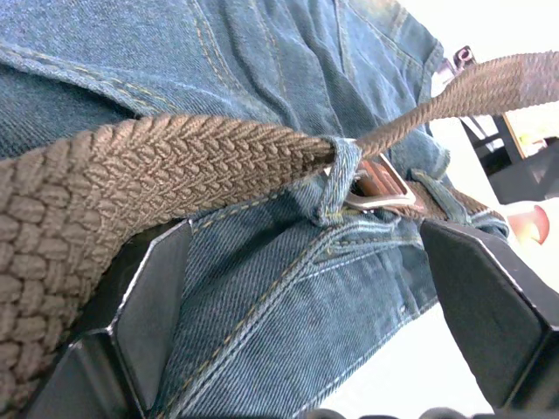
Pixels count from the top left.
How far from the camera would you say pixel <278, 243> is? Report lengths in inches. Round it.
I'd estimate 5 inches.

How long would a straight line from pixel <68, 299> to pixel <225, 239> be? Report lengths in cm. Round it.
Just about 6 centimetres.

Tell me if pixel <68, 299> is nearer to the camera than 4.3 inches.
yep

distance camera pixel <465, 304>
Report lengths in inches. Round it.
It's about 3 inches away.

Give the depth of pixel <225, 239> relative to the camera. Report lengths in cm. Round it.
Depth: 11 centimetres.

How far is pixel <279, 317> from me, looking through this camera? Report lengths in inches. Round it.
4 inches, roughly.

